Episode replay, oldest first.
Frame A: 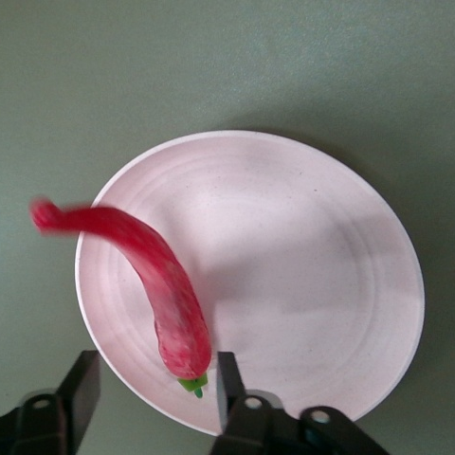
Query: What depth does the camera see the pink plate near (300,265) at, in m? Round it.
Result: around 0.21 m
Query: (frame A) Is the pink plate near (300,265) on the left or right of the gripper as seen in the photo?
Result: right
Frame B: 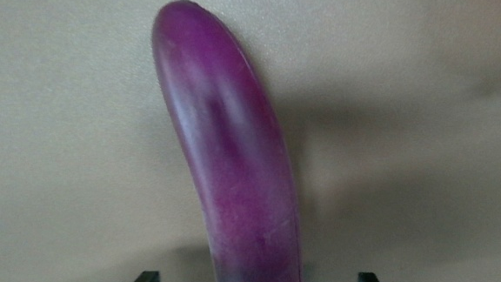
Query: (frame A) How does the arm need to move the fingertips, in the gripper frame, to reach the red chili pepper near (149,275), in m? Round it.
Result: 0.01 m to the left / 0.04 m up / 0.04 m forward
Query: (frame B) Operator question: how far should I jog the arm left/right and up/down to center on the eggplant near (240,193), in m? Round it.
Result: 0.01 m to the left / 0.05 m up
